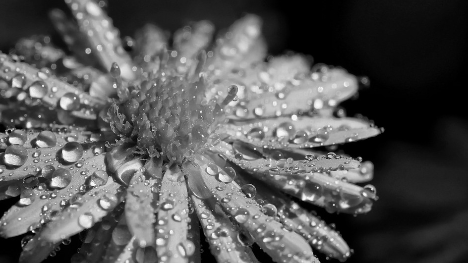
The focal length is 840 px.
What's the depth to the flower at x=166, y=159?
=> Around 5.8 centimeters.
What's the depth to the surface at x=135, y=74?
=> Around 6.3 centimeters.
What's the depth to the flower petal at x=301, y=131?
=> Around 6.0 centimeters.
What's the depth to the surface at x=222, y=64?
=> Around 6.6 centimeters.
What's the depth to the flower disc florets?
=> Around 5.9 centimeters.
